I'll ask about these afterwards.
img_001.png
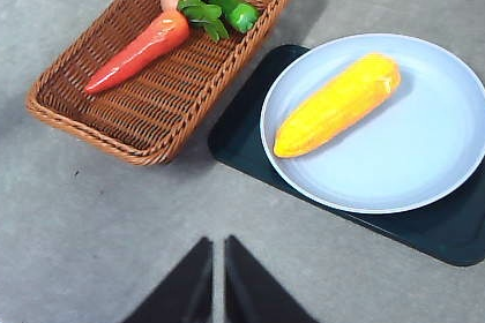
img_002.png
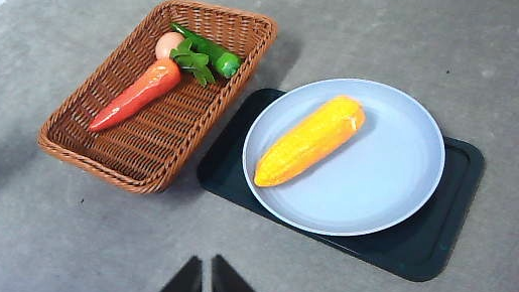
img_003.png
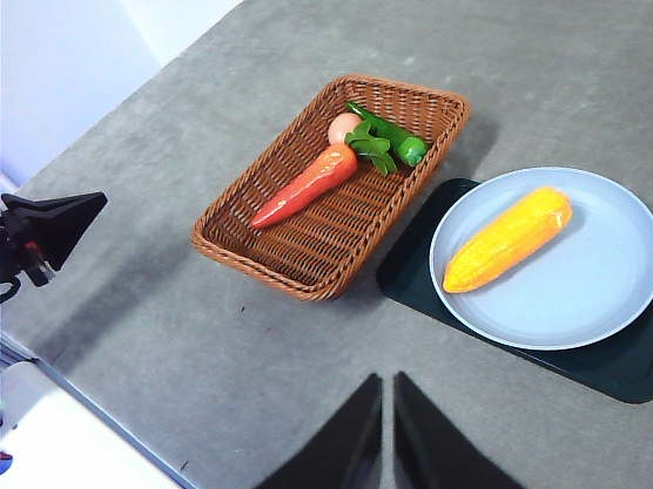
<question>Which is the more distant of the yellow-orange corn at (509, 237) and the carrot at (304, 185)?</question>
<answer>The carrot</answer>
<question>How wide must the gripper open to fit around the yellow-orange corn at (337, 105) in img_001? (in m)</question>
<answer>0.044 metres</answer>
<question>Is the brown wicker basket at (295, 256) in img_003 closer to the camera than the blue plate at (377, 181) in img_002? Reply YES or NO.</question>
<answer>NO</answer>
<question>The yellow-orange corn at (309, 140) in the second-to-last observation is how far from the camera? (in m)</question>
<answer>0.461 metres</answer>
